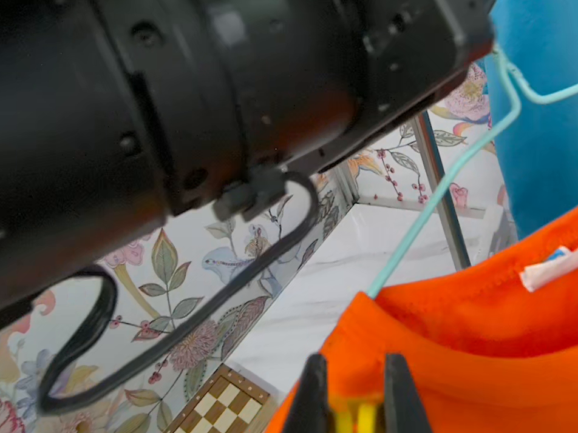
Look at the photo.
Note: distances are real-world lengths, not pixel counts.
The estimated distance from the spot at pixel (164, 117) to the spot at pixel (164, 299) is 27.9 in.
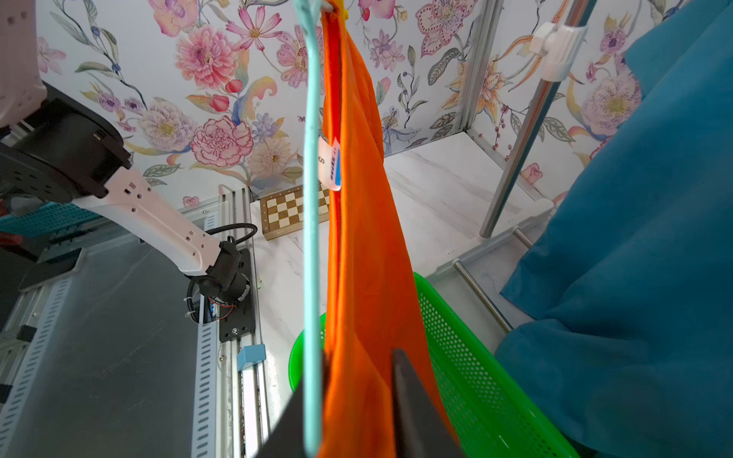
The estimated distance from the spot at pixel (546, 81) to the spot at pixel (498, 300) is 14.6 in.
